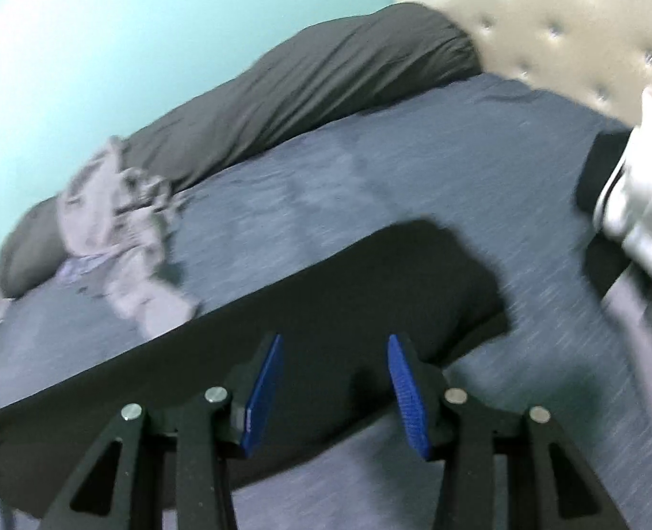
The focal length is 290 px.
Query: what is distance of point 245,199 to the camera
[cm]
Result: 47.3 centimeters
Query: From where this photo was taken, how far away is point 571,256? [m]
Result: 0.184 meters
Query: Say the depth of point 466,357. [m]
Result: 0.175 meters
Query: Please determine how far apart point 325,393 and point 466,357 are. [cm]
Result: 9.6 centimeters
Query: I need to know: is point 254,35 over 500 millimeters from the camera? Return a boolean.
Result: True
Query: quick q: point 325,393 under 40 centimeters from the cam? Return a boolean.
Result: True
